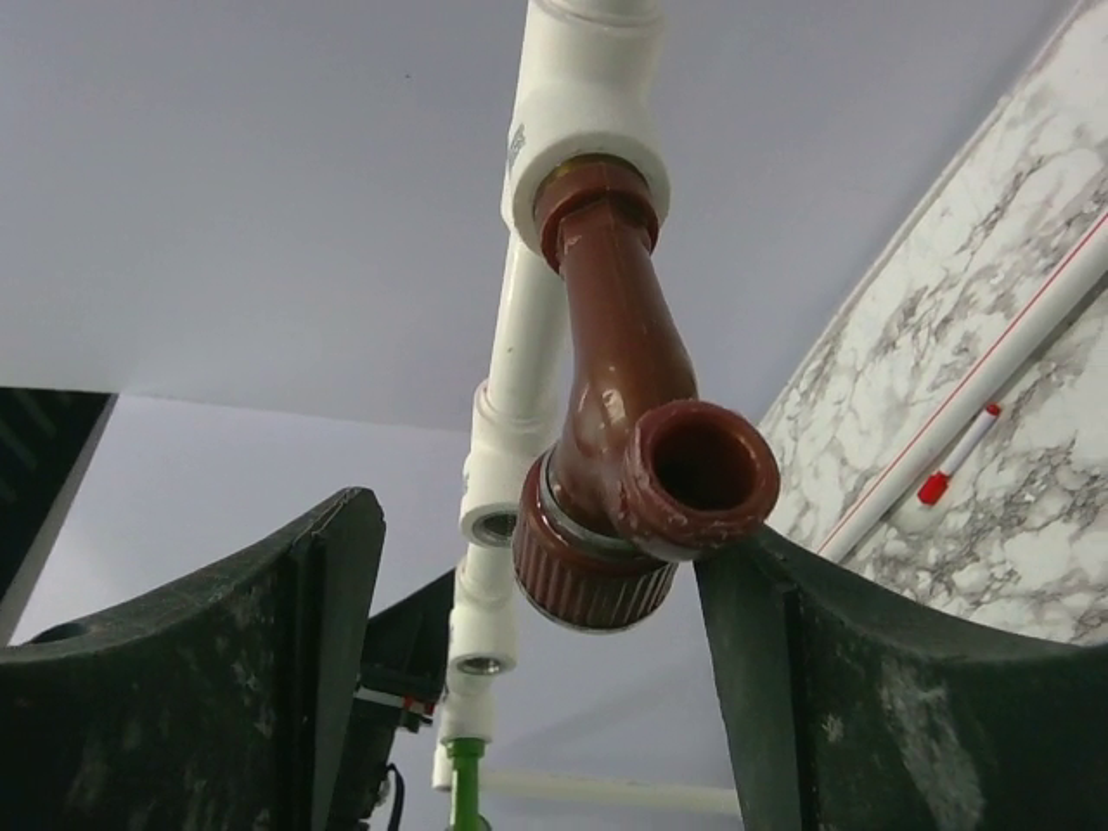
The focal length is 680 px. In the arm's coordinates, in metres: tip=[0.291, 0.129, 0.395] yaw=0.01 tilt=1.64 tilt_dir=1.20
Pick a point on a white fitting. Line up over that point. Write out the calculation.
White fitting: pixel (591, 52)
Spot straight below the gripper: right of the picture
Offset right in the picture ≈ 0.092 m, after correcting for the viewing angle (in raw pixels, the point is left of the landing spot)
Offset up in the picture ≈ 0.075 m
Picture right, in the arm's axes = (cos(yaw), sin(yaw)) = (cos(0.01), sin(0.01)) = (1.000, 0.010)
Picture up, in the arm's axes = (-sin(yaw), cos(yaw)) = (-0.010, 1.000)
Move = offset right * picture right + offset up * picture up = 0.092 * (1.000, 0.010) + 0.075 * (-0.010, 1.000) = (0.091, 0.076) m
New position = tip + move = (0.291, 0.129) + (0.091, 0.076) = (0.382, 0.205) m
Length of the move = sqrt(0.091^2 + 0.076^2) = 0.119 m
Already lined up (within 0.02 m)? 0.119 >= 0.02, so no
